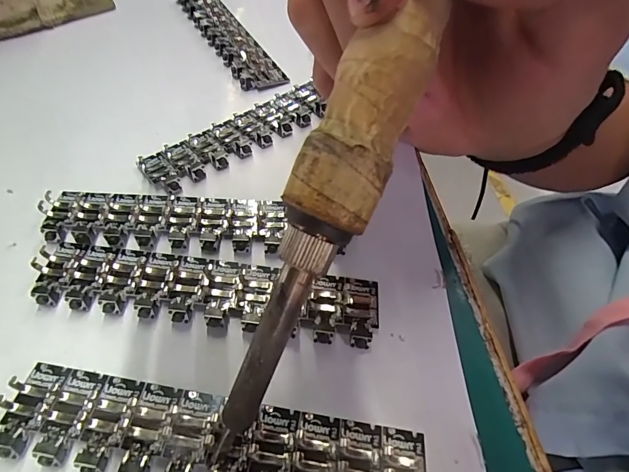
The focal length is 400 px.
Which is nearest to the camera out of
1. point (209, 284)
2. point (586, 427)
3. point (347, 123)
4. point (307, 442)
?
point (347, 123)

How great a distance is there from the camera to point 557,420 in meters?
0.237

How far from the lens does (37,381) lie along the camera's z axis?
0.107 metres

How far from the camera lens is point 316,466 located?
0.332 feet

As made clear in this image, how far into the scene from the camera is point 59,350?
114 mm

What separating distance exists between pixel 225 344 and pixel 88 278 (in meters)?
0.051

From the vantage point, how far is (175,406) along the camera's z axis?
10.7 cm

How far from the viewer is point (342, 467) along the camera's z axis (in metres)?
0.102

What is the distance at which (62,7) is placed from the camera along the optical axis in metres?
0.222

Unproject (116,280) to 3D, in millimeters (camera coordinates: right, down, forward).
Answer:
(-65, 15, 126)

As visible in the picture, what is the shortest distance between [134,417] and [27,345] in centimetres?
4.3

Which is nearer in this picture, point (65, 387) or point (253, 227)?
point (65, 387)

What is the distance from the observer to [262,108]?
18.3cm

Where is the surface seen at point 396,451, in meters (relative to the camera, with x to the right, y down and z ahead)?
(0.021, 0.056, 0.106)

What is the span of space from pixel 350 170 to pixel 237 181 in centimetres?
8.5

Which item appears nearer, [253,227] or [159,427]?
[159,427]

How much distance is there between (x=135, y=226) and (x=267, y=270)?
5.1cm

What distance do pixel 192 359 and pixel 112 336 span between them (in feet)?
0.088

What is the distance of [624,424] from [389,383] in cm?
20.0

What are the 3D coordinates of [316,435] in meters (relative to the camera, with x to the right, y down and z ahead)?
(0.000, 0.053, 0.106)

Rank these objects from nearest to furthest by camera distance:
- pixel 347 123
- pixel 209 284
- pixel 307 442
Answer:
pixel 347 123, pixel 307 442, pixel 209 284

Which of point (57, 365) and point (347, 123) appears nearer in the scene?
point (347, 123)

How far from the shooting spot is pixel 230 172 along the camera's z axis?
160mm
